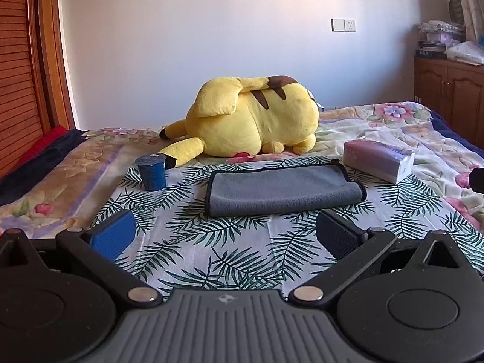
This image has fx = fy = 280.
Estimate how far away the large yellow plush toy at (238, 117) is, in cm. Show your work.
Actual size ≈ 21.1 cm
Opposite edges: (234, 77), (242, 152)
Size in the image = √((242 − 234)² + (152 − 77)²) = 75 px
Depth = focal length × actual size ÷ size in the image = 280 × 21.1 ÷ 75 = 78.8 cm
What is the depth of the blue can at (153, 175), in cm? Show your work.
Actual size ≈ 8.0 cm
Opposite edges: (149, 154), (156, 190)
Size in the image = √((156 − 149)² + (190 − 154)²) = 37 px
Depth = focal length × actual size ÷ size in the image = 280 × 8.0 ÷ 37 = 60.5 cm
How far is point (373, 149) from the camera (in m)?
0.550
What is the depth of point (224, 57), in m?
1.693
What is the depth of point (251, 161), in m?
0.691
